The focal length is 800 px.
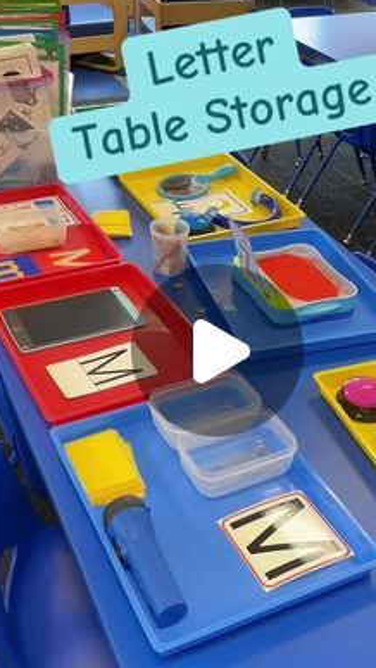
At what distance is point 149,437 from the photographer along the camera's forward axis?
1.29 metres

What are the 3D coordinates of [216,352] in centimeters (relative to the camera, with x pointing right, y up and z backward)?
(5, -3, -130)

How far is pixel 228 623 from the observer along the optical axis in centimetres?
97

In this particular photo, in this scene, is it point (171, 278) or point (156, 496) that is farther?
point (171, 278)

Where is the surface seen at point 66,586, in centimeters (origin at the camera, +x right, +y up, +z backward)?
(-22, -45, -144)

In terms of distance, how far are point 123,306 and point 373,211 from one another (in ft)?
7.68

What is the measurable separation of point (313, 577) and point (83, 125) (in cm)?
64

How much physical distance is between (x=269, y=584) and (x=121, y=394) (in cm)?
46

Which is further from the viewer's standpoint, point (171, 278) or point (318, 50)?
point (318, 50)

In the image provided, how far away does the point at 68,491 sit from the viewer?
1.20m

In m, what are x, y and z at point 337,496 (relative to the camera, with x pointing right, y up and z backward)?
(0.22, -0.24, -1.18)

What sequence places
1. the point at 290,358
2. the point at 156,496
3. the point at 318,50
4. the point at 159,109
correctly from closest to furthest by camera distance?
1. the point at 159,109
2. the point at 156,496
3. the point at 290,358
4. the point at 318,50

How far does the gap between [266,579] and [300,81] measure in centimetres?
62

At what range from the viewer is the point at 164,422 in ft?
4.14

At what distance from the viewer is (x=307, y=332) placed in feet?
4.95

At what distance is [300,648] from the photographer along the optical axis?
3.18ft

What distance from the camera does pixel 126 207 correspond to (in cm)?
202

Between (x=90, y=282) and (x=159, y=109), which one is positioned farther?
(x=90, y=282)

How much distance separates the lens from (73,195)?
81.8 inches

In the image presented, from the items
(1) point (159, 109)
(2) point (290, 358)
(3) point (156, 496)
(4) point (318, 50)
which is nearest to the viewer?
(1) point (159, 109)

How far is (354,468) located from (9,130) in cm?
132

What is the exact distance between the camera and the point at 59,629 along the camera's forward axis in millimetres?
1351

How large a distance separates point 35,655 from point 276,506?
1.61ft
